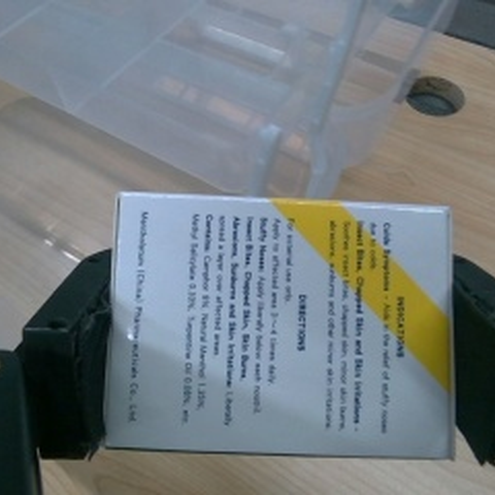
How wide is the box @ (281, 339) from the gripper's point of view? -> It measures about 57 mm.
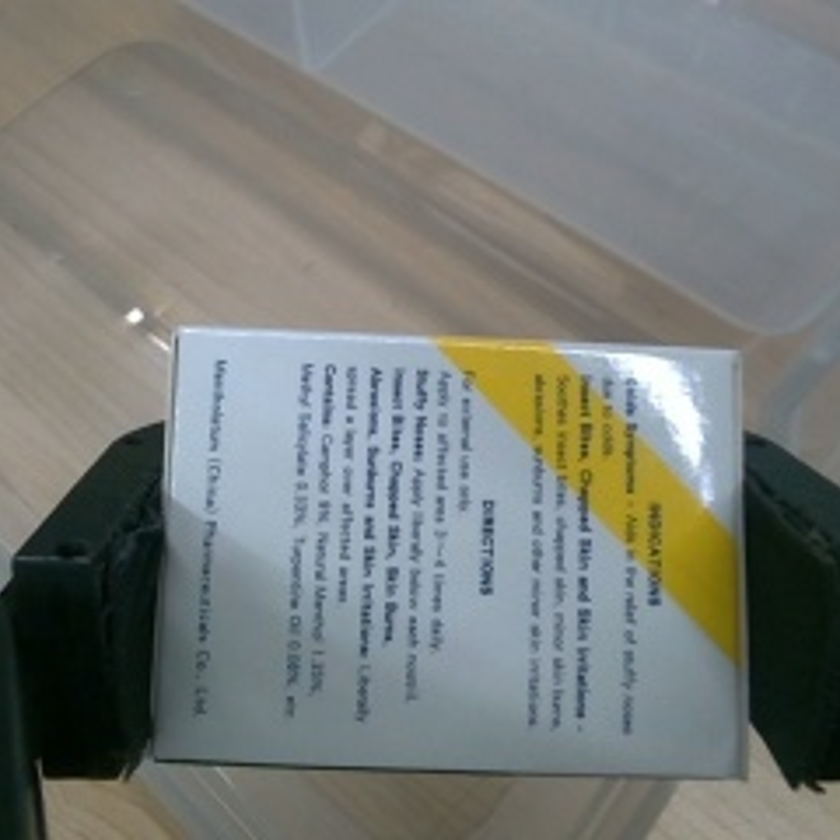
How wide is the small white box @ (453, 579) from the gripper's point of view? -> It measures about 60 mm.
